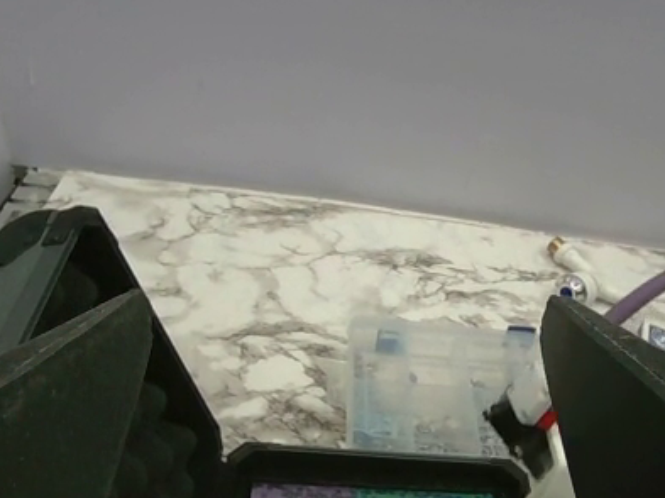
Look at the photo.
Pixel 200,446 is how far from the camera?
[a] 8.0 centimeters
[b] 44.3 centimeters
[c] 25.1 centimeters
[d] 14.2 centimeters
b
pixel 376,58 further than 90 centimeters from cam
[a] No
[b] Yes
a
From the camera, how far is pixel 403,246?
[a] 42.9 centimeters
[b] 25.2 centimeters
[c] 14.8 centimeters
[d] 73.1 centimeters
d
Depth estimate for pixel 195,78, please.
[a] 33.1 centimeters
[b] 69.1 centimeters
b
